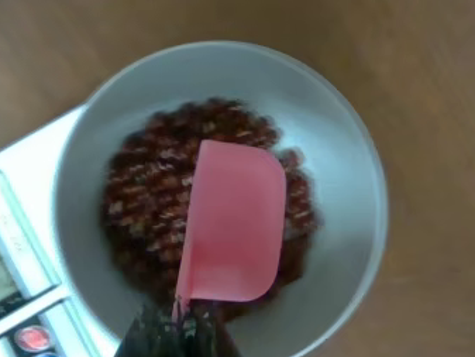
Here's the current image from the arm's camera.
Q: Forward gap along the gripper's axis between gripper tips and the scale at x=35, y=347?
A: 9.3 cm.
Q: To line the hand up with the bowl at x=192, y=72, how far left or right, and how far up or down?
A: 0.2 cm right; 2.7 cm up.
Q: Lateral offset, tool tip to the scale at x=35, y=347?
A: 7.4 cm left.
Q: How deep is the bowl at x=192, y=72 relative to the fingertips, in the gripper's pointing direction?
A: 11.3 cm.
